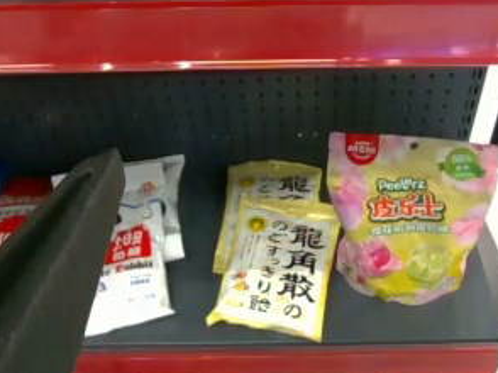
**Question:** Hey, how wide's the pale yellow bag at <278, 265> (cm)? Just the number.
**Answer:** 12.4

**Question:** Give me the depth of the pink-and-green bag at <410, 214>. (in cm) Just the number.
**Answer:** 62.7

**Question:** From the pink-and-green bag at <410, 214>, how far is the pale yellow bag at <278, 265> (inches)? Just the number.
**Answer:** 7.1

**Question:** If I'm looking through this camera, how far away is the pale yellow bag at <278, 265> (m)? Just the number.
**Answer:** 0.698

